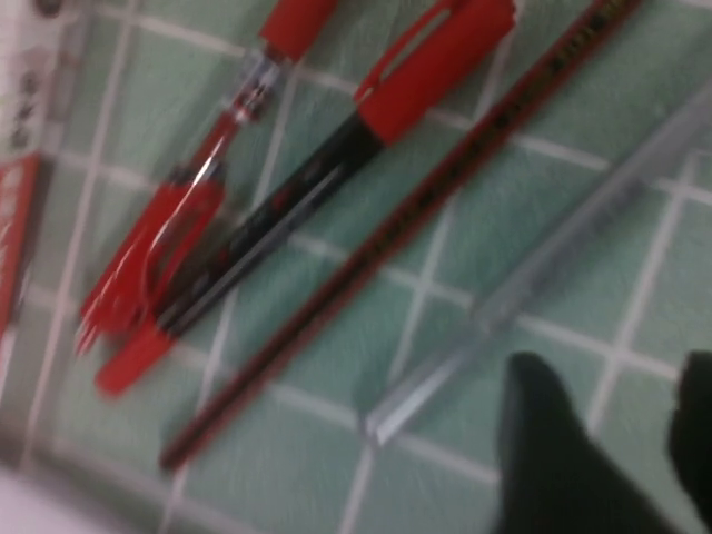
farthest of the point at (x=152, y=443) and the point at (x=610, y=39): the point at (x=152, y=443)
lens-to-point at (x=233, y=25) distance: 17.6 centimetres
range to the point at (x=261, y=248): 17.3 centimetres
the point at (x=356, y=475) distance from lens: 18.0 centimetres
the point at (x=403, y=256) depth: 17.1 centimetres
